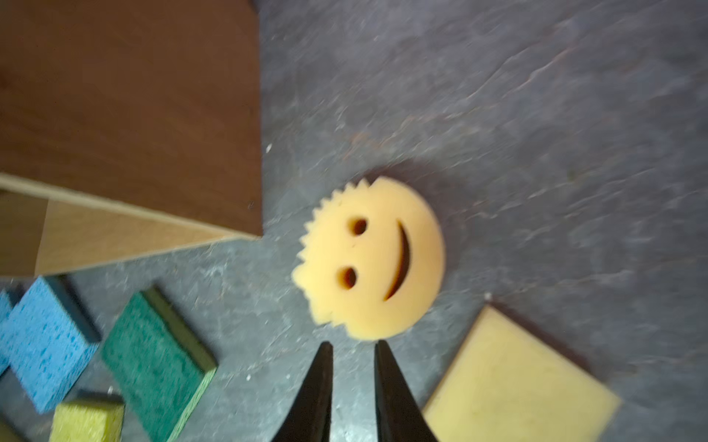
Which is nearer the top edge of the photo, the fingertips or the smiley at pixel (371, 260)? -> the smiley at pixel (371, 260)
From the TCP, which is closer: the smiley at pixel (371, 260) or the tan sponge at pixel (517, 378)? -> smiley
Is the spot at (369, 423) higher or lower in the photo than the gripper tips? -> lower
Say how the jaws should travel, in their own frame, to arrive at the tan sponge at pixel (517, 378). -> right 3.8 inches, down 2.1 inches and forward 1.0 inches
